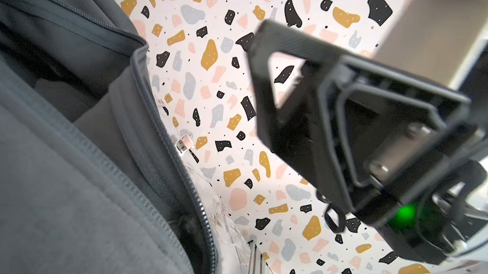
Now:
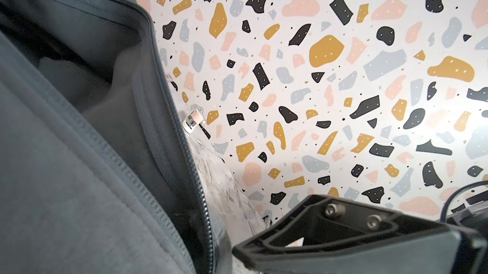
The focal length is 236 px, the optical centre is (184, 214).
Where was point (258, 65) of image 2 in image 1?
[246, 98]
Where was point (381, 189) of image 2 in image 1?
[356, 220]
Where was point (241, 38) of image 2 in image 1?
[230, 72]
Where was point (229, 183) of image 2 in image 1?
[217, 207]
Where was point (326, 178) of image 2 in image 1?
[308, 206]
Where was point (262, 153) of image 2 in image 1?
[248, 180]
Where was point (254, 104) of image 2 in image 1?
[241, 133]
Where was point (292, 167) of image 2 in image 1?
[276, 195]
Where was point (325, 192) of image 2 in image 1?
[307, 220]
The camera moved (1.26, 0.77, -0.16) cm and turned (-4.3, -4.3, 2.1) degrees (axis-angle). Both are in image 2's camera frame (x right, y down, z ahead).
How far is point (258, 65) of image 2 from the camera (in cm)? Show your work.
Same point in image 1: (246, 98)
Lens distortion: small, but non-square pixels can throw off triangulation
Depth by eye: about 57.8 cm
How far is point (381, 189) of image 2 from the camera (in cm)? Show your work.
Same point in image 1: (356, 220)
Lens distortion: small
Corrected for the turn = (356, 220) rotated by (4.3, 4.3, -2.1) degrees = (385, 195)
Disparity in y = 195 - 189 = 6 px, too small to triangulate
Depth by eye: about 58.4 cm
